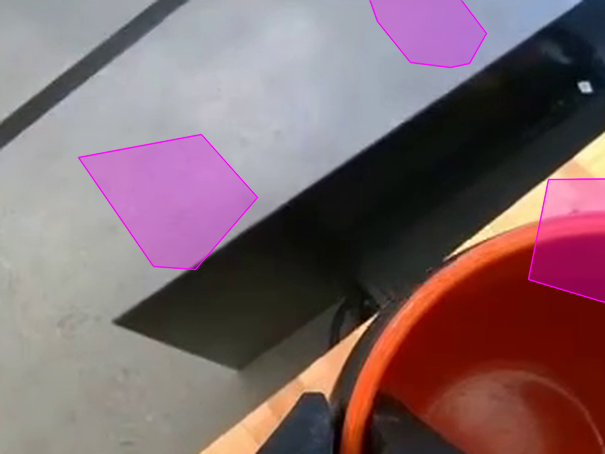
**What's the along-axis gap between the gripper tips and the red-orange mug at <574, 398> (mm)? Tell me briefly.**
Approx. 34 millimeters.

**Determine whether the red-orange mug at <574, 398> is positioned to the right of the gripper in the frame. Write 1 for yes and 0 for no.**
1

